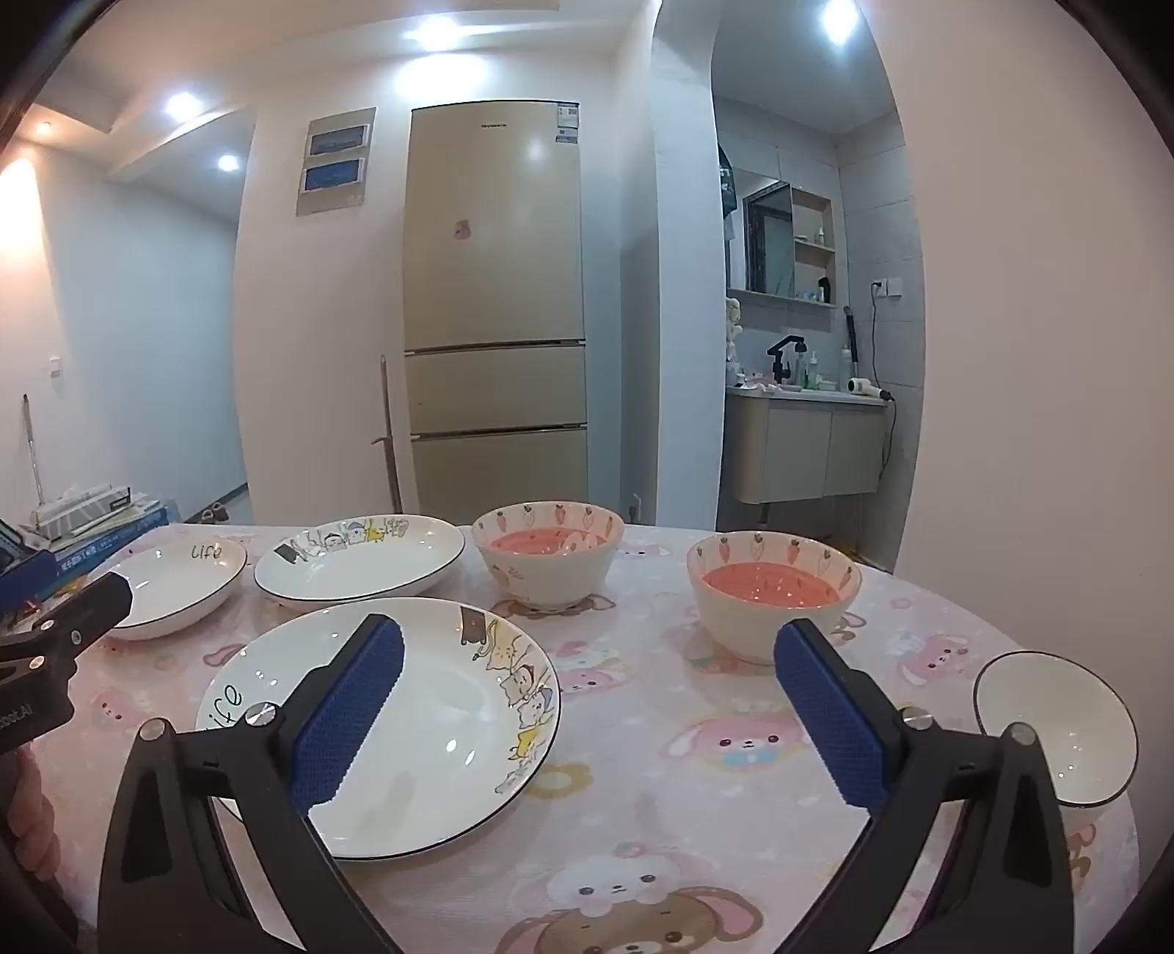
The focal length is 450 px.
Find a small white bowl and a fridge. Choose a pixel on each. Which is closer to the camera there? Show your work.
Small white bowl: pixel (569, 571), depth ≈ 31.1 cm
Fridge: pixel (495, 343), depth ≈ 119.9 cm
Depths: 31.1 < 119.9
Closer: small white bowl
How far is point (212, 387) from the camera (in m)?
2.47
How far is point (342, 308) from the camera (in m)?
1.48
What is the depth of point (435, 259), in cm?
109.8
